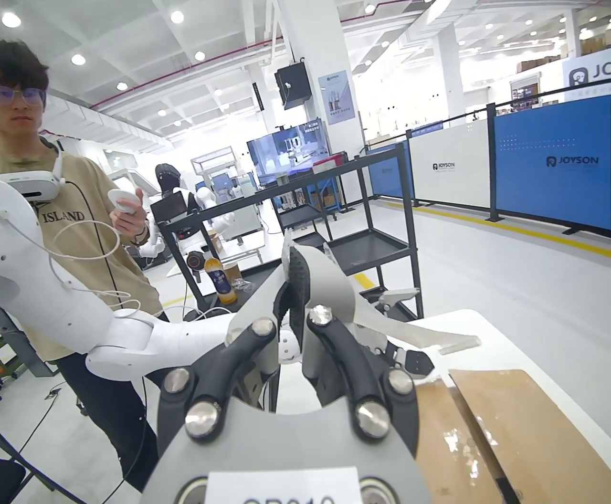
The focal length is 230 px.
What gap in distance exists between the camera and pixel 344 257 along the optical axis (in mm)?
894

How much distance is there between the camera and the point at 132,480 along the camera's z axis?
0.61 meters

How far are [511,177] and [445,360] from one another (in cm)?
220.3

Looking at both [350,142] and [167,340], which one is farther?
[350,142]

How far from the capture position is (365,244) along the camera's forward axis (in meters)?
0.94

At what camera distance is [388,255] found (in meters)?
0.78

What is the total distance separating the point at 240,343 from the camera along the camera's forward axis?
79 mm

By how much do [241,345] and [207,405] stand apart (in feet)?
0.07

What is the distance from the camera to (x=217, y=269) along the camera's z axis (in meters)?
0.80

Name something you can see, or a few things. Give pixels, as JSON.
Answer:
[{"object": "black shelf cart", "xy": [366, 230]}]

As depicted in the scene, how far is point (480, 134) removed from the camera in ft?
6.58

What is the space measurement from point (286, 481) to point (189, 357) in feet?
1.33

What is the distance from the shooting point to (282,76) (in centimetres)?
353.0

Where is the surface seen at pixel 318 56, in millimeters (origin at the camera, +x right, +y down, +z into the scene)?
(296, -3032, 3449)

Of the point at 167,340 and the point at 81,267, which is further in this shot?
the point at 81,267

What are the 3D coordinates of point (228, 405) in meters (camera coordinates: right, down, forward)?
(-0.020, 0.043, 0.064)

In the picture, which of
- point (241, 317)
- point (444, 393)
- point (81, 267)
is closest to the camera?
point (241, 317)

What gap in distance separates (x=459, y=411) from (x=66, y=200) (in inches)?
36.30
